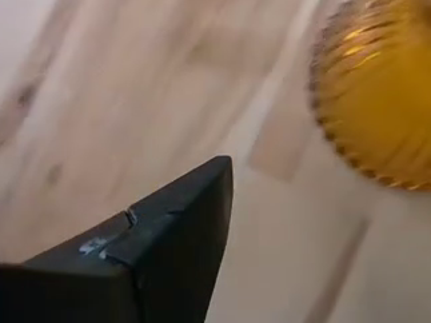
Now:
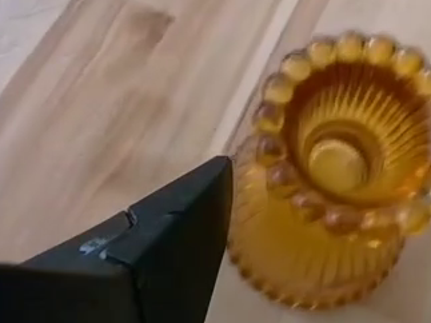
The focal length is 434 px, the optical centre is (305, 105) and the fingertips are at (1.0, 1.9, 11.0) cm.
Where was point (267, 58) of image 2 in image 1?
out of view
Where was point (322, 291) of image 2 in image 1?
[429, 170]
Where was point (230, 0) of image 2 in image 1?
out of view
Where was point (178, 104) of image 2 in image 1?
out of view
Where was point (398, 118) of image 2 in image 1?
out of view
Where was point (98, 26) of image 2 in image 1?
out of view
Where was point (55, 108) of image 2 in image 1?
out of view
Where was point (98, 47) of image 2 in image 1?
out of view
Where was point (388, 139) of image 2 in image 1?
out of view
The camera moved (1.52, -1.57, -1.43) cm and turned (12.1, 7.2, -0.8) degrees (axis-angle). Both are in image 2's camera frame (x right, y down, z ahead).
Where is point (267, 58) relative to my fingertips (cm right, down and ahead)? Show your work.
Match in image 1: out of view, so can't triangulate
Depth by eye ≈ 18.8 cm
Right of the camera = (x - centre x) × depth / focal length = (267 - 305) × 18.8 / 434 = -1.6 cm
Down from the camera = (y - centre y) × depth / focal length = (58 - 105) × 18.8 / 434 = -2.0 cm
Offset = (right, down, depth) - fingertips = (-1.6, -2.0, 18.8) - (1.0, 1.9, 11.0) = (-2.6, -3.9, 7.8) cm
Between the fingers? no
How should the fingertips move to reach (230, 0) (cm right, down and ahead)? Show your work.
Match in image 1: out of view, so can't triangulate
Depth by eye ≈ 19.6 cm
Right of the camera = (x - centre x) × depth / focal length = (230 - 305) × 19.6 / 434 = -3.4 cm
Down from the camera = (y - centre y) × depth / focal length = (0 - 105) × 19.6 / 434 = -4.7 cm
Offset = (right, down, depth) - fingertips = (-3.4, -4.7, 19.6) - (1.0, 1.9, 11.0) = (-4.4, -6.6, 8.6) cm
Between the fingers? no
